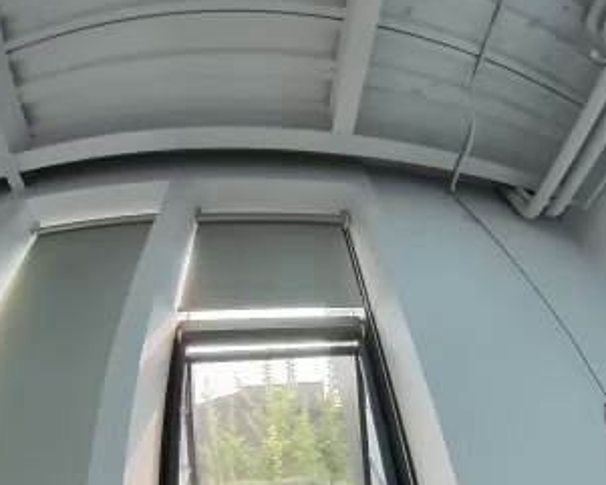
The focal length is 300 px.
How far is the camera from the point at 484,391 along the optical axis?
67.8 cm

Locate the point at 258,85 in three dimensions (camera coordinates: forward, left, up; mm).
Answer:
(1476, 215, 751)

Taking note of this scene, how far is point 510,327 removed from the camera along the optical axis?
0.886 meters

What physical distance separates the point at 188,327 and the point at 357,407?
2.367 ft

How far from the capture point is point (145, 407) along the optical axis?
668 millimetres

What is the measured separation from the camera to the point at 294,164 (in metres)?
1.602

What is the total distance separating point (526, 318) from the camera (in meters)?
0.929

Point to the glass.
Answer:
(274, 423)

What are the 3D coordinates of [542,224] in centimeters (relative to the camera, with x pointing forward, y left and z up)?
(161.4, -146.4, 20.9)

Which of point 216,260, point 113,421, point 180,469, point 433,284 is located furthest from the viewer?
point 216,260

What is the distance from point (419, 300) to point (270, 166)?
99.5cm

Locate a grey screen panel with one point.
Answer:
[270,264]

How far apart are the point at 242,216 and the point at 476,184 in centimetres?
143.5

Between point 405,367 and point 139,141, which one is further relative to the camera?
point 139,141

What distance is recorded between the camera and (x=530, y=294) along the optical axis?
3.436ft

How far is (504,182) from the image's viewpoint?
1.630 meters

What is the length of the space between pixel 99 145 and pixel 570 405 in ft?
7.090

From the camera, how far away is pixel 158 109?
1.480 meters
